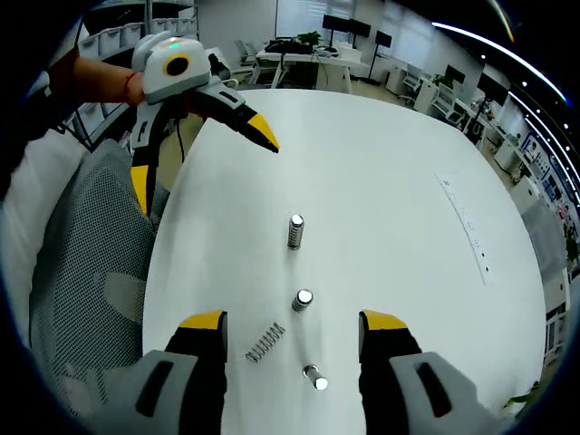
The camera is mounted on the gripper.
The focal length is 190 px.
Point x=304, y=77 and point x=370, y=73: which one is nearer to the camera? point x=304, y=77
Point x=369, y=243 and point x=222, y=304: which one is nearer to the camera? point x=222, y=304
Point x=377, y=331 and point x=186, y=126: which one is nearer to the camera? point x=377, y=331
